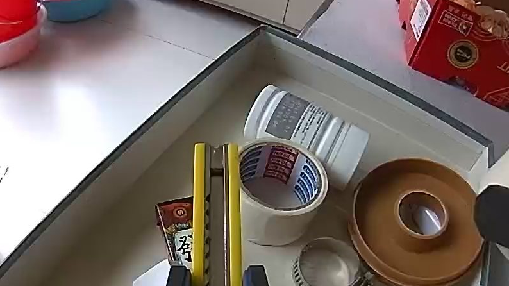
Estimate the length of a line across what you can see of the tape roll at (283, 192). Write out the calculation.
True span ≈ 5.6 cm
Opposite edges: (282, 140), (286, 244)
Span in pixels = sqrt((286 - 282)^2 + (244 - 140)^2) = 104 px
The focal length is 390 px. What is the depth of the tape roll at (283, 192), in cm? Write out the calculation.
Distance from the camera = focal length * true span / span in pixels = 390 * 5.6 / 104 = 21.0 cm
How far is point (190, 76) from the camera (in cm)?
116.7
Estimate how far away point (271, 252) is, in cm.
20.3
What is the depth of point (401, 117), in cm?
27.6
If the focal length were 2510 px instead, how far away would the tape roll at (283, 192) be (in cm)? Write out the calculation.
Distance from the camera = focal length * true span / span in pixels = 2510 * 5.6 / 104 = 135.2 cm
